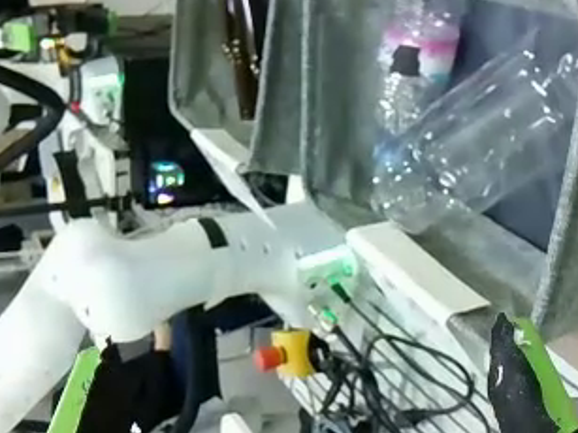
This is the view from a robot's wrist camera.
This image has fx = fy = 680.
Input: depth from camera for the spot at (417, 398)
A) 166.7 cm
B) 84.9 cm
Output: B
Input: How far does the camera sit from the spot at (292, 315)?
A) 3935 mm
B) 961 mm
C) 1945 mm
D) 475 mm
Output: B
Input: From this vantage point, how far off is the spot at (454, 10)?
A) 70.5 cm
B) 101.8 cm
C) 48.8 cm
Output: C
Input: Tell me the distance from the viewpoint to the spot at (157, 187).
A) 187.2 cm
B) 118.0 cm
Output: A
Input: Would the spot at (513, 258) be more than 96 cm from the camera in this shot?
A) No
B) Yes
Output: A
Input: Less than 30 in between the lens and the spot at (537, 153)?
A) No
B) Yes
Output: B
